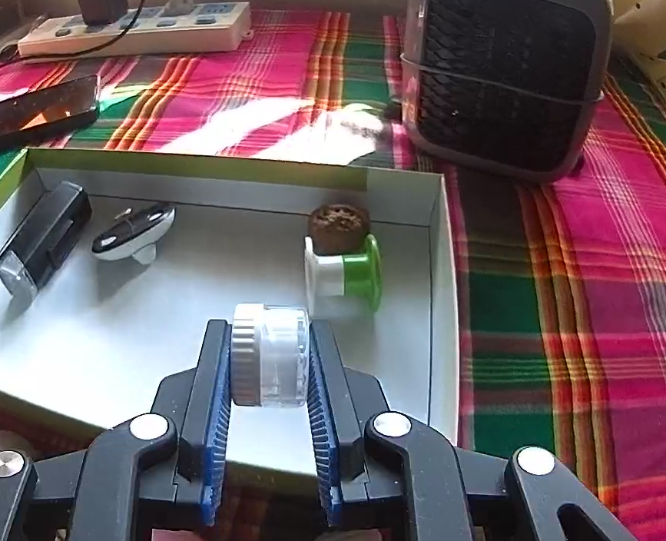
Input: Which one is deeper in the image, the spot at pixel (367, 336) or the spot at pixel (57, 78)?
Output: the spot at pixel (57, 78)
Input: Which one is deeper in the image, the spot at pixel (285, 456) or the spot at pixel (535, 362)?
Output: the spot at pixel (535, 362)
Input: Which one is deeper in the image, the spot at pixel (37, 214) or the spot at pixel (634, 456)?
Output: the spot at pixel (37, 214)
Input: Could you work out the distance between the spot at pixel (634, 456) and the spot at pixel (285, 456) in inches? Round it.
Output: 6 in
